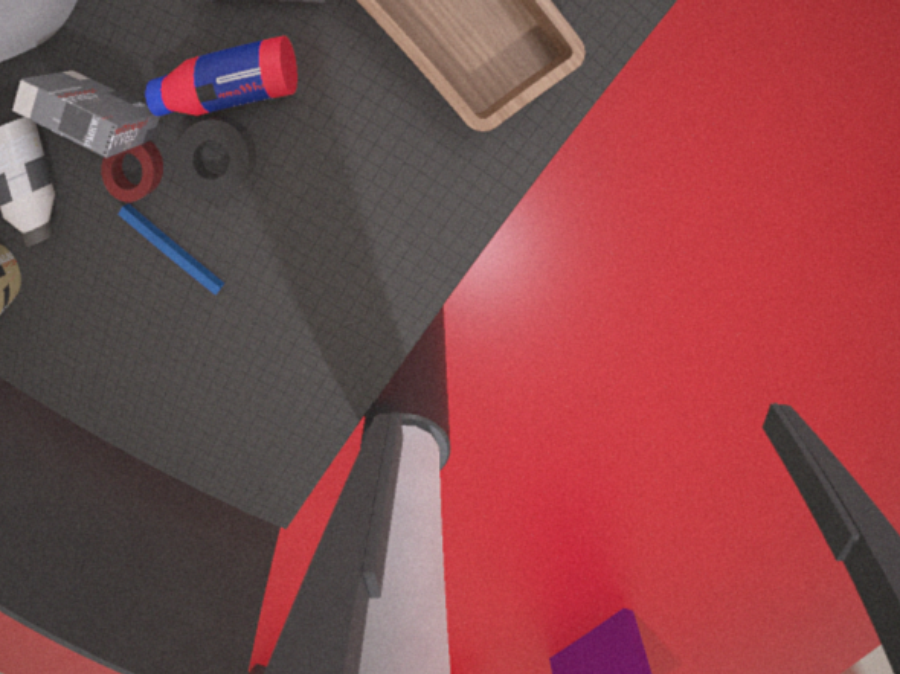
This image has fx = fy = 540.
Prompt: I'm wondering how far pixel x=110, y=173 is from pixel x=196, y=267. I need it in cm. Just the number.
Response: 11.4

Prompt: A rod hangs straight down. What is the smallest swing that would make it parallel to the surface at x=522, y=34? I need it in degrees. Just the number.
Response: 90

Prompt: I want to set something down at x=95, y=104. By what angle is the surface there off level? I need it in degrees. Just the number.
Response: 89

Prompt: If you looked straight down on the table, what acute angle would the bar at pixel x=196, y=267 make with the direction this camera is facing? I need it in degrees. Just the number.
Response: 42

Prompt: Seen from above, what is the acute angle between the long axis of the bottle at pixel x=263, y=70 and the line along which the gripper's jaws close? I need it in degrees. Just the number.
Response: 3

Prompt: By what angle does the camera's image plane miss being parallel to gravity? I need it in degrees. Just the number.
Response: 61

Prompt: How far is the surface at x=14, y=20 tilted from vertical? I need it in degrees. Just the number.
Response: 3

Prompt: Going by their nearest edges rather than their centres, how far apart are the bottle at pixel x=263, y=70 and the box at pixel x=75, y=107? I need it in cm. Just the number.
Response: 0.8

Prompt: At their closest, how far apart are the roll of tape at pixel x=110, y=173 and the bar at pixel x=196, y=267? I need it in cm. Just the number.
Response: 0.9

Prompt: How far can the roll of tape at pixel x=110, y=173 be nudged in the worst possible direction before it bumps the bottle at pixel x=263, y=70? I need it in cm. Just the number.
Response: 3.1

